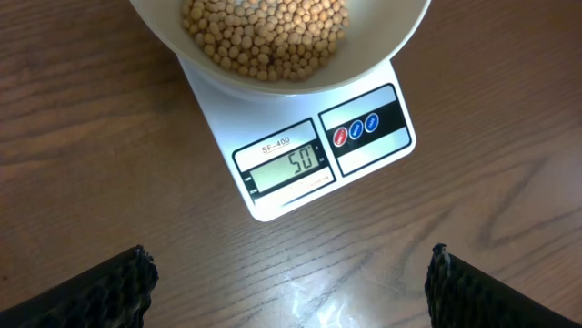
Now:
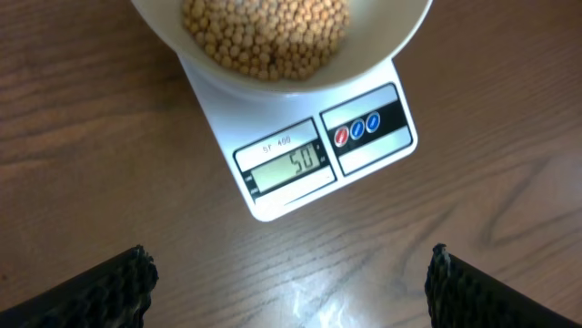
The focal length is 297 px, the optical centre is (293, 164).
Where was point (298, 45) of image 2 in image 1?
[297, 45]
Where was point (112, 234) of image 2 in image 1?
[112, 234]
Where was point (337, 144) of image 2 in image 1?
[336, 144]
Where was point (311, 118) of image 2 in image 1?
[310, 119]
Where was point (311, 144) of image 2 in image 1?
[310, 145]
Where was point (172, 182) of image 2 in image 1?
[171, 183]
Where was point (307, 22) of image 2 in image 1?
[306, 23]
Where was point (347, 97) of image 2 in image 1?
[346, 98]
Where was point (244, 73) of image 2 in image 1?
[243, 74]
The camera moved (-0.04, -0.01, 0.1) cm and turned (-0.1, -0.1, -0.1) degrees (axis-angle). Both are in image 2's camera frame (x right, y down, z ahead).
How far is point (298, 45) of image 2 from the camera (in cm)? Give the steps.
In image 1: (297, 45)
Lens distortion: small
Without the rotation = (297, 45) rotated by (0.1, 0.1, 0.1) degrees = (298, 44)
Shift in y = 44 - 45 = -1 px, too small to triangulate
Depth by eye ≈ 20.3 cm
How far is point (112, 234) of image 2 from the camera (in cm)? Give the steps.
In image 1: (112, 234)
Lens distortion: small
Without the rotation = (112, 234) rotated by (0.1, 0.1, 0.1) degrees = (113, 233)
Shift in x = 113 - 112 = 1 px, too small to triangulate
Depth by eye ≈ 23.0 cm
